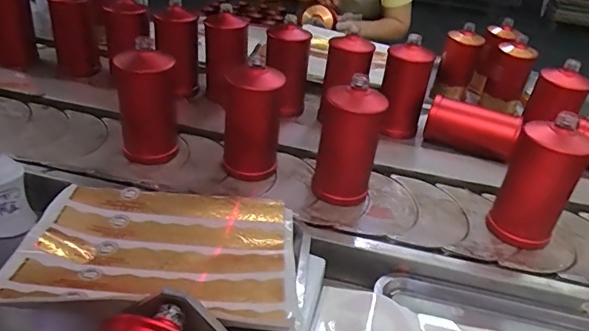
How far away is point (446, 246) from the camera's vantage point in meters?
0.643

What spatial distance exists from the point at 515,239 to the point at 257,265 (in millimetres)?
384

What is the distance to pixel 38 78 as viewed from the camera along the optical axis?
1.003 meters

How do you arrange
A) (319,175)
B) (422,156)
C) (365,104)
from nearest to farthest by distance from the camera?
(365,104), (319,175), (422,156)

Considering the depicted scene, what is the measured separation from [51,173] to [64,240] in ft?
0.626

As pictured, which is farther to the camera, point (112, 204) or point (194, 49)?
point (194, 49)

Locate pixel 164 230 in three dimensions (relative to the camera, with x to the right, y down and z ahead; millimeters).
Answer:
(-162, 81, 571)

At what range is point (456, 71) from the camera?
1107 mm

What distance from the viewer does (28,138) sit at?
0.818 m

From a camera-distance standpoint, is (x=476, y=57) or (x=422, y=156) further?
(x=476, y=57)

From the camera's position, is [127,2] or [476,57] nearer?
[127,2]

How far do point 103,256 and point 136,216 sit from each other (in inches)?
3.20

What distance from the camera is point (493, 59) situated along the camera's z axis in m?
1.107

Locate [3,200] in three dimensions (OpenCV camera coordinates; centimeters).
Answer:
(-36.8, 4.4, 57.8)

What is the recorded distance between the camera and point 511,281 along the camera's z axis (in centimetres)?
59.4

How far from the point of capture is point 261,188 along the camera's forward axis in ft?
2.375

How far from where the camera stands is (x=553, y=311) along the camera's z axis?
22.48 inches

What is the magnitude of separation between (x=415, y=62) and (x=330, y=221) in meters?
0.381

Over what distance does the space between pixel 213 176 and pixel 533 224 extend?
18.70 inches

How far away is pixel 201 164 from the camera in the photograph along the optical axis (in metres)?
0.744

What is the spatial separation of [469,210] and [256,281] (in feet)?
1.279

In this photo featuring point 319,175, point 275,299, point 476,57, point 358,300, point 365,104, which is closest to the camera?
point 275,299

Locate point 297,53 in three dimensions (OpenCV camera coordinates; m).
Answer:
(0.005, -0.212, 0.867)
